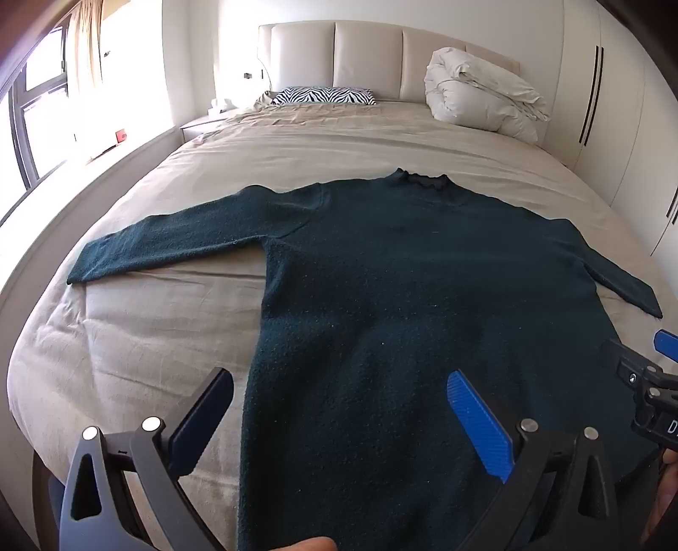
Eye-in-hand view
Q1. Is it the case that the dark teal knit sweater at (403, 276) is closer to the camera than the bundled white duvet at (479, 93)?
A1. Yep.

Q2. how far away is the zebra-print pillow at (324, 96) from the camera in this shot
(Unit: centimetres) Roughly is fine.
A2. 118

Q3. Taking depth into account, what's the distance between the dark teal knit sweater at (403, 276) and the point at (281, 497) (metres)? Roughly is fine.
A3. 0.23

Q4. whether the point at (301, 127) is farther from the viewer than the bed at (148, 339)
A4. Yep.

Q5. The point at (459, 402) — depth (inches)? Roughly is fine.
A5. 4

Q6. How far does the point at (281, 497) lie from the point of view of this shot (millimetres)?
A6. 129

